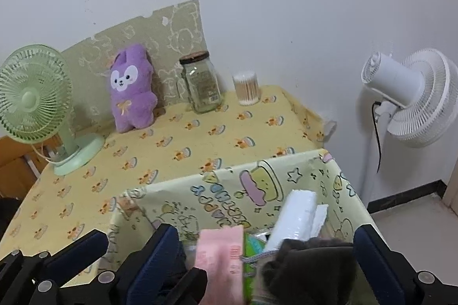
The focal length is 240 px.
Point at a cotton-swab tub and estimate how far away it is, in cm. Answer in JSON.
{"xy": [247, 88], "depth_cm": 54.5}
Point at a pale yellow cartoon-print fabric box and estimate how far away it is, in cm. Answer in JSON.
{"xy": [197, 196], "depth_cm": 20.8}
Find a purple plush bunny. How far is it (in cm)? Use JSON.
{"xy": [132, 88], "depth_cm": 51.3}
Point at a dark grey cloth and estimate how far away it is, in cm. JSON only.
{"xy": [310, 280], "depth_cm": 10.6}
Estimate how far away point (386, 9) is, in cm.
56.0
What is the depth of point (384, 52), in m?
0.644
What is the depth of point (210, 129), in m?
0.489
